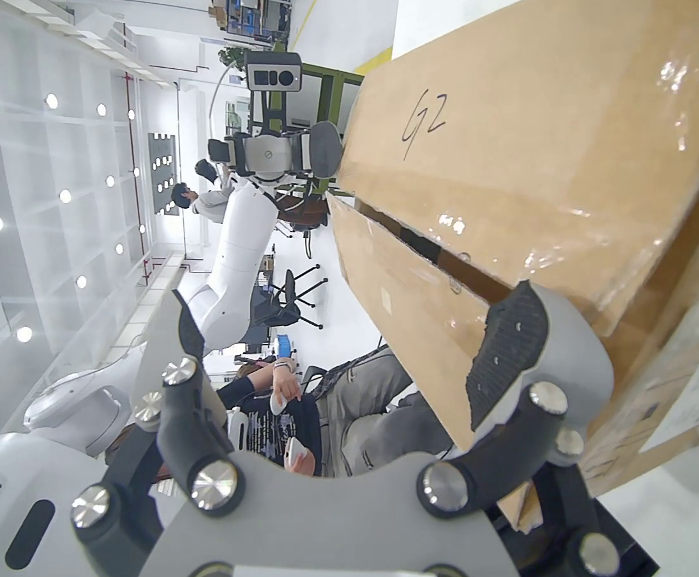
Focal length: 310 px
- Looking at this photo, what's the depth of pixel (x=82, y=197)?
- 483.9 centimetres from the camera.
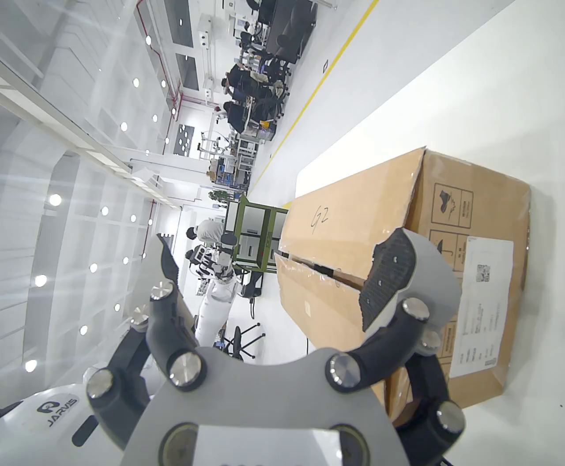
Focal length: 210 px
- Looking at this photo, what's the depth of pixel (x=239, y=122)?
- 407.0 centimetres from the camera.
